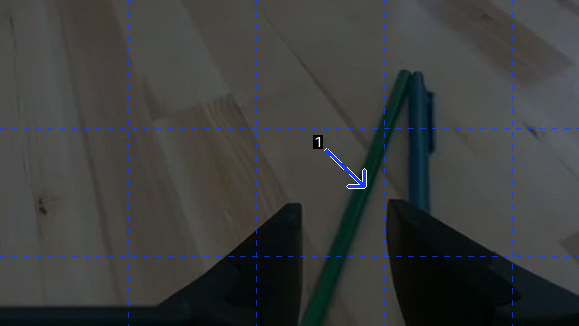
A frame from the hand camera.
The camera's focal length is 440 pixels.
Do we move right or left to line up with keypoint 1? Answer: right
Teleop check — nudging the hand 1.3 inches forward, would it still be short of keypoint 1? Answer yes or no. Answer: yes
